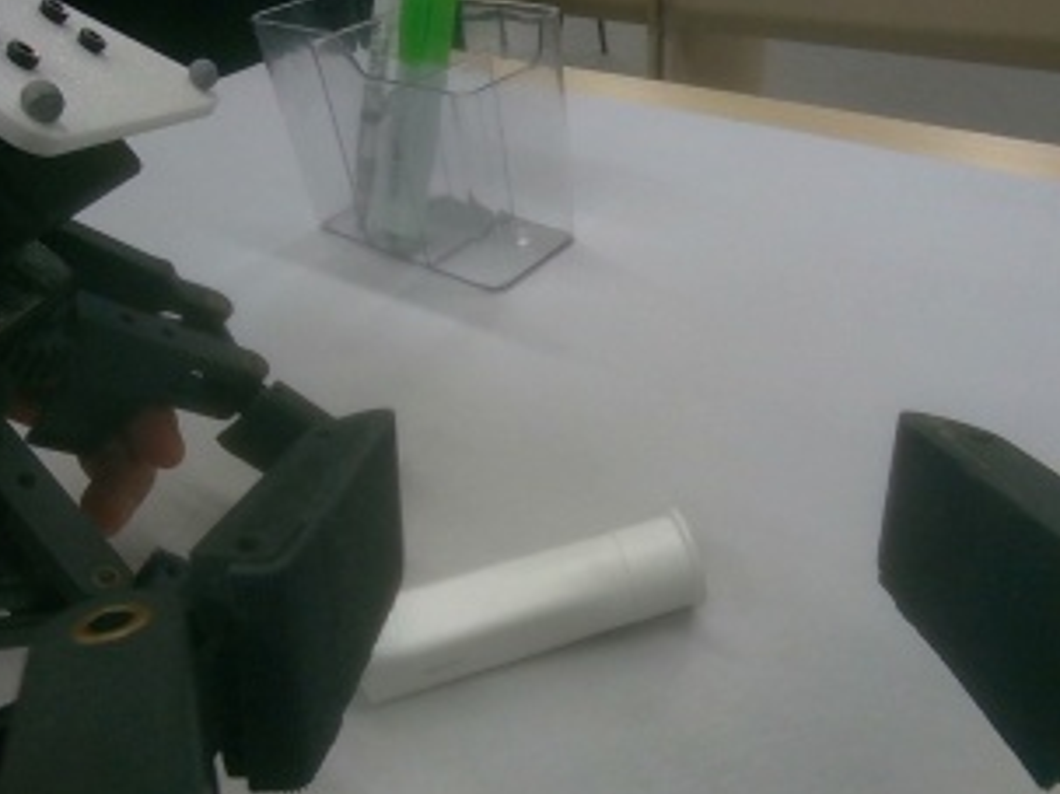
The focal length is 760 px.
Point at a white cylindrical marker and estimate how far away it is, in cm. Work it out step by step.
Pixel: (477, 620)
Opposite edges: (511, 561), (538, 648)
Apparent size = sqrt((538 - 511)**2 + (648 - 561)**2) = 91 px
Actual size ~ 2.2 cm
Depth = focal length * actual size / apparent size = 760 * 2.2 / 91 = 18.4 cm
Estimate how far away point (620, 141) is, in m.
0.445
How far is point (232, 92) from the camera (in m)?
0.561
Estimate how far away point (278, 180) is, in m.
0.440
